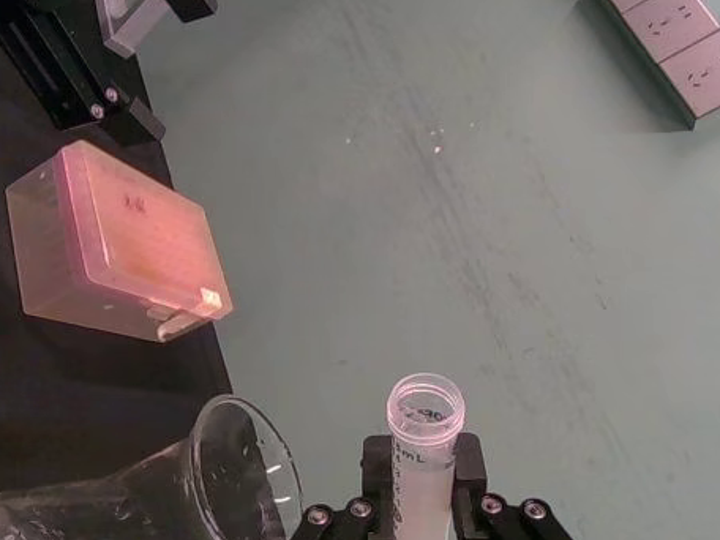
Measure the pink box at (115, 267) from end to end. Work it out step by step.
Physical size: about 11.7 cm
Opposite edges: (78, 143), (136, 335)
Apparent size = sqrt((136 - 78)^2 + (335 - 143)^2) = 201 px
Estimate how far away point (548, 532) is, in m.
0.13
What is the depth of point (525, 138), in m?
0.81
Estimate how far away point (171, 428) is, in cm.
37.4
